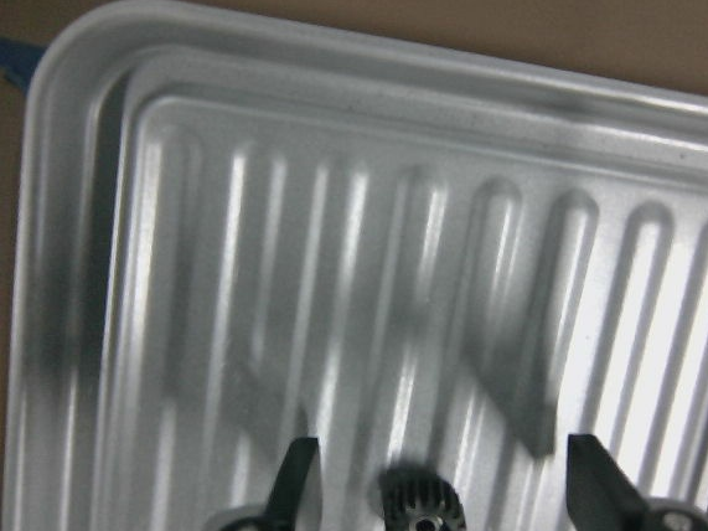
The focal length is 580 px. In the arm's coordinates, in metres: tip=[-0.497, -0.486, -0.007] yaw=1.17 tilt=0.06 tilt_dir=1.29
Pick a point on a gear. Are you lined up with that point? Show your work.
Gear: at (423, 510)
Going straight down, the gripper lands at: (441, 463)
Error right in the image ~ -0.006 m
Error up in the image ~ -0.007 m
Image right, in the arm's axes = (cos(yaw), sin(yaw)) = (cos(1.17), sin(1.17)) = (0.390, 0.921)
Image up, in the arm's axes = (-sin(yaw), cos(yaw)) = (-0.921, 0.390)
Move = error right * image right + error up * image up = -0.006 * (0.390, 0.921) + (-0.007) * (-0.921, 0.390) = (0.004, -0.008) m
Target = tip + move = (-0.497, -0.486) + (0.004, -0.008) = (-0.493, -0.494) m
Length of the move = sqrt(0.004**2 + (-0.008)**2) = 0.009 m
Lined up (within 0.02 m)? 0.009 < 0.02, so yes
